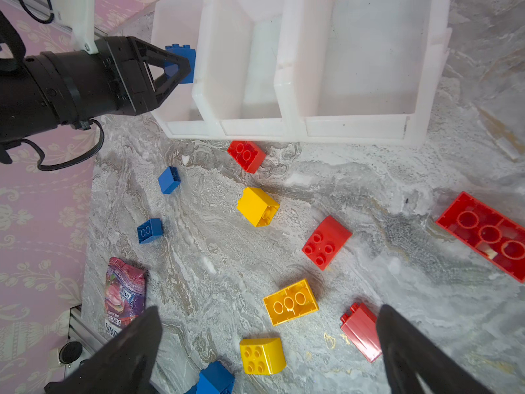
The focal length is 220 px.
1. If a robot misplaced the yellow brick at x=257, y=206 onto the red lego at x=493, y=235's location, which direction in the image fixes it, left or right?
left
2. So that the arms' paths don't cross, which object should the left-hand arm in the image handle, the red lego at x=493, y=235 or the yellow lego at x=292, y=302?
the yellow lego
